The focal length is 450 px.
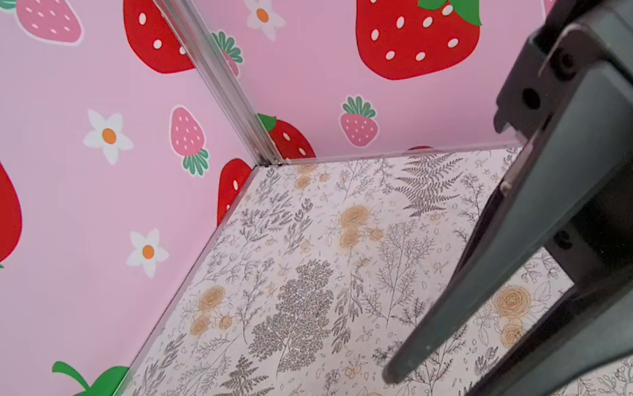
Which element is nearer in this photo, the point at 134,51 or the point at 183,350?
the point at 183,350

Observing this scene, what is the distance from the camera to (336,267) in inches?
23.43

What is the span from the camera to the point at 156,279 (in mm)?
707

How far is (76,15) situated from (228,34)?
19.4cm

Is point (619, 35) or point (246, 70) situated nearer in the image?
point (619, 35)

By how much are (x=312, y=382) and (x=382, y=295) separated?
0.396 feet

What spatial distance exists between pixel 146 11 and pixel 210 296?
0.39 metres

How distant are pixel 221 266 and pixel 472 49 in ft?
1.49

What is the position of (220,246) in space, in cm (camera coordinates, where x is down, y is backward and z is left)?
(7.4, -73.5, 13.8)

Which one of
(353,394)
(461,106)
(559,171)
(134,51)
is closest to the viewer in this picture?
(559,171)

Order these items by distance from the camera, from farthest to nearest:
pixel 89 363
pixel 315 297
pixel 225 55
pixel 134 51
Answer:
pixel 225 55, pixel 134 51, pixel 89 363, pixel 315 297

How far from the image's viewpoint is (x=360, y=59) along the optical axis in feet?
2.30

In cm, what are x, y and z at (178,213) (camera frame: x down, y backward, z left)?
(2.8, -74.9, 19.8)

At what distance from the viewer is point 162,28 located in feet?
2.50

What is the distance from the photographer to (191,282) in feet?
2.30

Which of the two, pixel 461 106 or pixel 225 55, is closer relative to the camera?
pixel 461 106

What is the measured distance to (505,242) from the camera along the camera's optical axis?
9.3 centimetres

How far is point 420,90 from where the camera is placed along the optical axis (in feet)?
2.27

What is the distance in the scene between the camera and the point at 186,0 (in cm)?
75.6

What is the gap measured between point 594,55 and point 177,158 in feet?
2.33

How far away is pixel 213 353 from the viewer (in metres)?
0.58

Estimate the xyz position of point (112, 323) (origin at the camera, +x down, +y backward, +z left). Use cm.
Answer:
(15.8, -64.8, 25.7)

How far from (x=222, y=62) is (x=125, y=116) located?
0.595ft
